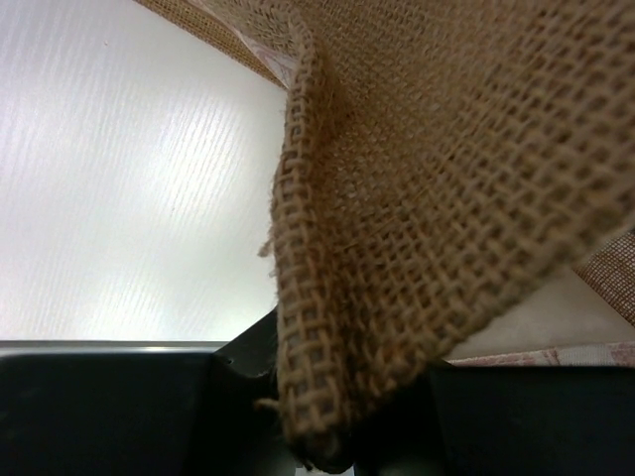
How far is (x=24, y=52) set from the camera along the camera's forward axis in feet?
0.629

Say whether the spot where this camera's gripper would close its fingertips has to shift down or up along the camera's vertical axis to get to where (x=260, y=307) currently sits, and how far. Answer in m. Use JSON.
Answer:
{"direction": "down", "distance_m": 0.049}

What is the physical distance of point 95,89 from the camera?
21.5 centimetres

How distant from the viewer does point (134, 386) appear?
3.3 centimetres

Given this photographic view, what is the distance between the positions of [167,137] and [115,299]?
140 mm

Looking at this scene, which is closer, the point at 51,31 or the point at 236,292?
the point at 51,31

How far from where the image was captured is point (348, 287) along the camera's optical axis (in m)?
0.077

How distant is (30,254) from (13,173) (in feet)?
0.191

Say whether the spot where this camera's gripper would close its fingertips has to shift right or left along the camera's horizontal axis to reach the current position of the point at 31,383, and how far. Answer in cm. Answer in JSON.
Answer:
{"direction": "left", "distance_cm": 2.7}

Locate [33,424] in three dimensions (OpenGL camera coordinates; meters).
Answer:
(-0.024, -0.015, -0.032)

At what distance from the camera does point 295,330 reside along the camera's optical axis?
6.5 cm

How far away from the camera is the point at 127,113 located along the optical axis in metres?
0.229

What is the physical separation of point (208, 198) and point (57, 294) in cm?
12.7

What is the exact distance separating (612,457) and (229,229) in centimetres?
30.1

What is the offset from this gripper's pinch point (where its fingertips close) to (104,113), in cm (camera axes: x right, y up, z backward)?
(-12.8, 9.2, -7.4)

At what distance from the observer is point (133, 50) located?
21.2cm

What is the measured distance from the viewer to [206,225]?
300 millimetres

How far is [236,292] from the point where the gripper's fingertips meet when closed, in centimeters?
22.4

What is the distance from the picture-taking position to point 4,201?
22.6 cm

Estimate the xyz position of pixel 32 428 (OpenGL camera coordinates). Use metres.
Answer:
(-0.024, -0.016, -0.031)

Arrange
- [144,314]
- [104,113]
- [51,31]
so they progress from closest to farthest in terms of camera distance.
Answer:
1. [51,31]
2. [104,113]
3. [144,314]

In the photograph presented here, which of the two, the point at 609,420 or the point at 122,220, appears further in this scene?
the point at 122,220

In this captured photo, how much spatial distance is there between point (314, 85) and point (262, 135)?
0.186m

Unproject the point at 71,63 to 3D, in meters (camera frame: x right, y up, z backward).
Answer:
(-0.133, 0.093, -0.203)

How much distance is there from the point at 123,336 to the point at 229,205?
0.149 metres

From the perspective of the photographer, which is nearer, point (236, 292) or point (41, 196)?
point (41, 196)

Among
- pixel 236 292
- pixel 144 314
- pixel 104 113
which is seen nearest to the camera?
pixel 104 113
